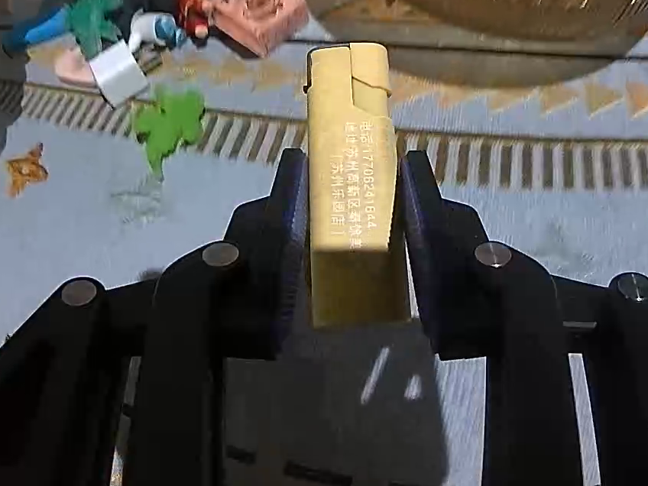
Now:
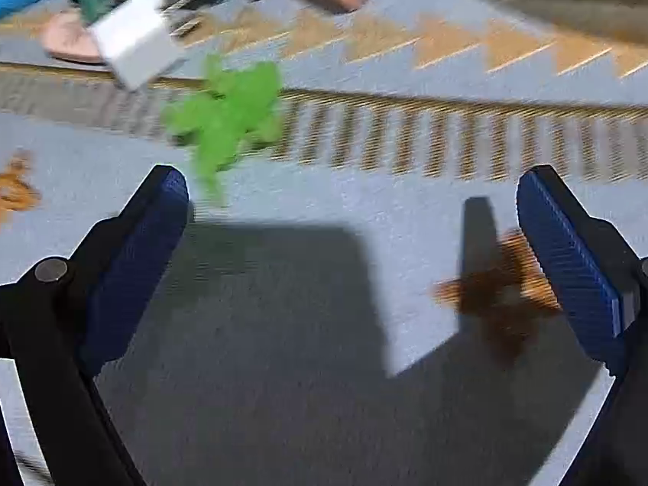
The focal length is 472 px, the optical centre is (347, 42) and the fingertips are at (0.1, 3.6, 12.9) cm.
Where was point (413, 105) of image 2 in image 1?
[286, 123]
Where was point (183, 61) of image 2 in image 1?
[147, 87]
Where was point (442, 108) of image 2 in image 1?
[304, 126]
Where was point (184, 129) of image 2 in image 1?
[141, 131]
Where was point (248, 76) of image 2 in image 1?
[181, 98]
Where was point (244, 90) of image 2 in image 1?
[178, 108]
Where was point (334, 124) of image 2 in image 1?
[235, 132]
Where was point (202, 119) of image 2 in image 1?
[151, 125]
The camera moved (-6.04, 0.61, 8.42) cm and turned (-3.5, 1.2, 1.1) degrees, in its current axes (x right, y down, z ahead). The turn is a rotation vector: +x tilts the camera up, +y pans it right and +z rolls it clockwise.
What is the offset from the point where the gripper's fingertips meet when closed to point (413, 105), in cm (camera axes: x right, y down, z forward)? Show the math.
In image 1: (286, 123)
Lens distortion: small
With the camera's turn undone = (286, 123) rotated by (3.5, -1.2, -1.1) degrees = (278, 95)
Parallax in x = 278 − 413 = -135 px
Pixels from centre = 278 − 347 = -69 px
Depth = (focal length × move right − pixels from centre × move ahead) ÷ parallax = (472 × (-6.04) − (-69) × 8.42) ÷ (-135) = (-2850.88 − (-580.98)) ÷ (-135) = -2269.9 ÷ (-135) = 16.8 cm
Right of the camera = (x − centre x) × depth ÷ focal length = (413 − 347) × 16.8 ÷ 472 = 2.3 cm
Down from the camera = (y − centre y) × depth ÷ focal length = (105 − 42) × 16.8 ÷ 472 = 2.2 cm
Offset = (right, down, depth) − fingertips = (2.3, 2.2, 16.8) − (0.1, 3.6, 12.9) = (2.2, -1.4, 3.9) cm
If I closed now, would that point be between the fingertips? no
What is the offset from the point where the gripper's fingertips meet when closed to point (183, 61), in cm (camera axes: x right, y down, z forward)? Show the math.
In image 1: (147, 87)
Lens distortion: too large to triangulate
Depth by eye ≈ 19.3 cm
Right of the camera ≈ -7.1 cm
Down from the camera ≈ 0.8 cm
Offset = (right, down, depth) − fingertips = (-7.1, 0.8, 19.3) − (0.1, 3.6, 12.9) = (-7.2, -2.8, 6.4) cm
If I closed now, would that point be between the fingertips? no
